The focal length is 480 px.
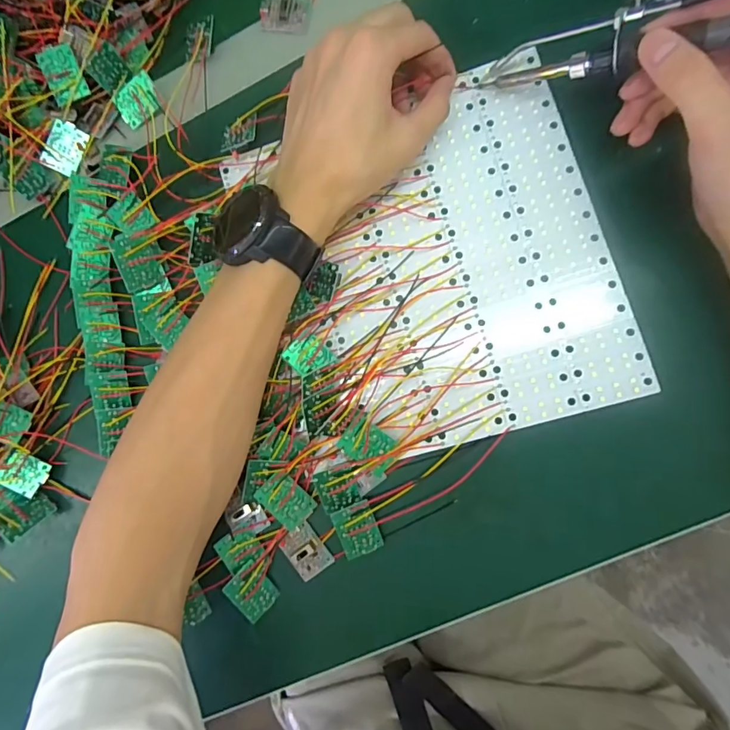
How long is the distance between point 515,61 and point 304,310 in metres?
0.220

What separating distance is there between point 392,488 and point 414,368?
81mm

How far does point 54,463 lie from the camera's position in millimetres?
331

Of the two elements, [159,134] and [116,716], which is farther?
[159,134]

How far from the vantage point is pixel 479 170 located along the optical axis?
0.329 m

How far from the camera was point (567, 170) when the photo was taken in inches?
12.89

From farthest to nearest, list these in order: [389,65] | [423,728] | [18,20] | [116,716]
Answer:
[423,728]
[18,20]
[389,65]
[116,716]

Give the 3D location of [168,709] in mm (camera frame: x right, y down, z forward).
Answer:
(-96, 167, 225)

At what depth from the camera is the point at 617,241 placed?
0.325m

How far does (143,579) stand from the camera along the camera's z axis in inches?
9.73

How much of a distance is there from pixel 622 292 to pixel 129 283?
1.060 ft

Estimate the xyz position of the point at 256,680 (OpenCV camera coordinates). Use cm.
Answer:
(-7.5, 21.5, 32.3)

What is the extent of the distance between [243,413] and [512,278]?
7.65 inches

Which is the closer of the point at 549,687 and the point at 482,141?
the point at 482,141

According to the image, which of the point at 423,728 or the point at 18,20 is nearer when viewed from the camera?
the point at 18,20

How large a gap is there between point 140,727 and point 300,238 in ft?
0.837

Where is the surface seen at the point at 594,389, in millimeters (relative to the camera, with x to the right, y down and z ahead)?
(141, 14, 319)

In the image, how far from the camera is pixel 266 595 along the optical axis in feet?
1.050

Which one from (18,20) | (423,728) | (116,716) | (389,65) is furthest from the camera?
(423,728)

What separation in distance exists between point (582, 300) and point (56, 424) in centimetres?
37.8

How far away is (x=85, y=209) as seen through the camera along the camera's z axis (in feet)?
1.057

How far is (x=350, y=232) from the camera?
1.082 ft

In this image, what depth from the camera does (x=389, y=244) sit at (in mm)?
329
